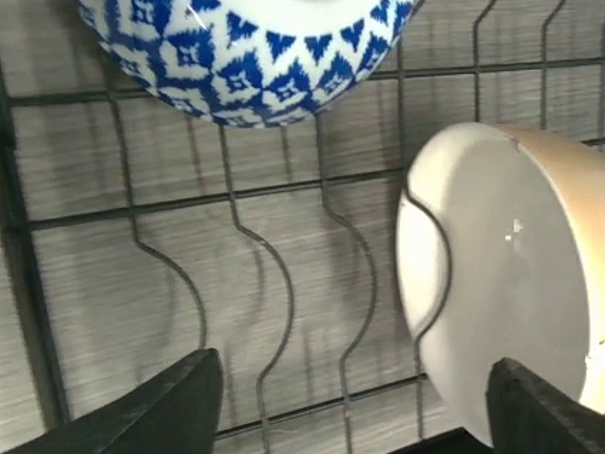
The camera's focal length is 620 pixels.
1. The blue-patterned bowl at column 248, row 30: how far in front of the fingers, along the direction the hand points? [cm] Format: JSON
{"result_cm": 7.8}
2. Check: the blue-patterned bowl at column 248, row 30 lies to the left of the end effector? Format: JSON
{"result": true}
